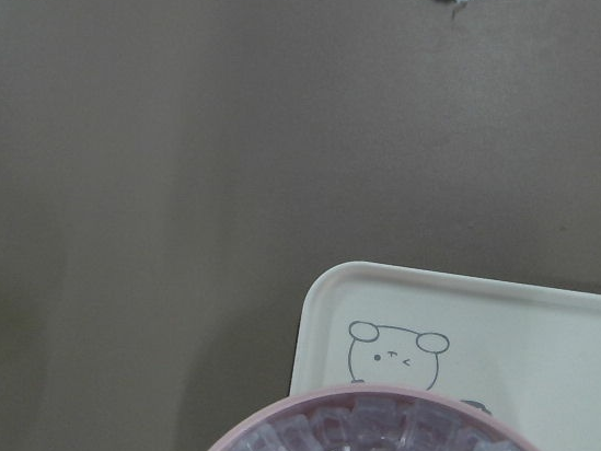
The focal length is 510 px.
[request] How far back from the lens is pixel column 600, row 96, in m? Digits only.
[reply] 0.321
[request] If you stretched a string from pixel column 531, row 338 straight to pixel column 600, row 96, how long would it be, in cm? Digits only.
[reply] 15.9
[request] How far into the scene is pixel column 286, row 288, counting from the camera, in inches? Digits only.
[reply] 12.8
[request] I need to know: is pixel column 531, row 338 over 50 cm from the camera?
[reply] No.
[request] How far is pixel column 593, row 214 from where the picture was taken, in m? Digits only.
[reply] 0.309
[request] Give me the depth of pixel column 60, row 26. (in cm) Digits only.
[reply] 38.3
